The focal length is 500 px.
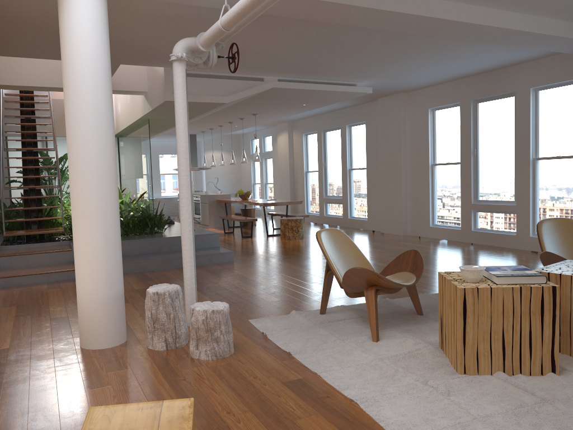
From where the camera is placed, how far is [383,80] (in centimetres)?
811

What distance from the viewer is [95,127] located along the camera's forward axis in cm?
344

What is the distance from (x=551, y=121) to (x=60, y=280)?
6.88 metres

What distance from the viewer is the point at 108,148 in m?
3.51

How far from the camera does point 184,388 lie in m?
2.81

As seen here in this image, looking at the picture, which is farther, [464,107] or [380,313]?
[464,107]

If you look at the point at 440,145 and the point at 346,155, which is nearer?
the point at 440,145

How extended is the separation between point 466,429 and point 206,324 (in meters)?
1.68

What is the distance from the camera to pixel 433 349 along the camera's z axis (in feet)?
10.6

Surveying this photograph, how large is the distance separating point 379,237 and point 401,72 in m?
3.22

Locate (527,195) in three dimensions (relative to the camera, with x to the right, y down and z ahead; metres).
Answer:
(3.51, -0.28, 7.21)

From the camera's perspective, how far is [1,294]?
18.0 ft

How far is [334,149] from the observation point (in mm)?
11918

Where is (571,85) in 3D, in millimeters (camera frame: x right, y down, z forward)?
(3814, -1729, 6651)

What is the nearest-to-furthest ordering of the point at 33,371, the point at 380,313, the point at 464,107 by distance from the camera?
the point at 33,371
the point at 380,313
the point at 464,107

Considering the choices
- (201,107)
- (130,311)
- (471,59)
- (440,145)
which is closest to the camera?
(130,311)

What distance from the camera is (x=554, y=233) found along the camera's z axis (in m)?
4.36

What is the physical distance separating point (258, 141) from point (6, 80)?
9644mm

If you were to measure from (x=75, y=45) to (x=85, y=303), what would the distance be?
1785 mm

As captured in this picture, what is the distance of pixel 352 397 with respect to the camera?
2.61m

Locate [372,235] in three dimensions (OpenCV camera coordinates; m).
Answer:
(1.69, 0.40, 9.74)

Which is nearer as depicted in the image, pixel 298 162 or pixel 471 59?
pixel 471 59

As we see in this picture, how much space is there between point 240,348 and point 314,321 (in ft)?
2.52
